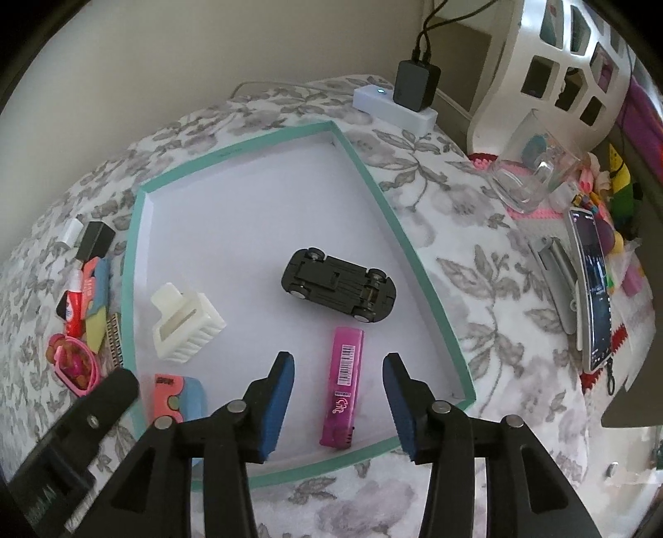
How much distance separates the camera from the white plastic clip seen at (x=187, y=327)? No need to be exact. Say it as you would aloud.
Answer: Fifteen centimetres
Does the coral-and-blue case seen at (x=176, y=393) or the charger seen at (x=414, y=85) sit farther from the camera?
Answer: The charger
Would you say the upturned black toy car seen at (x=338, y=284) sits under 30 centimetres away from the camera? Write 1 for yes and 0 for no.
Answer: 1
Which is closest to the camera between the barcode seen at (x=344, y=380) and the surface at (x=420, y=421)?
Answer: The surface at (x=420, y=421)
Of the surface at (x=251, y=473) and the surface at (x=519, y=299), which sits deeper in the scene?
Answer: The surface at (x=519, y=299)
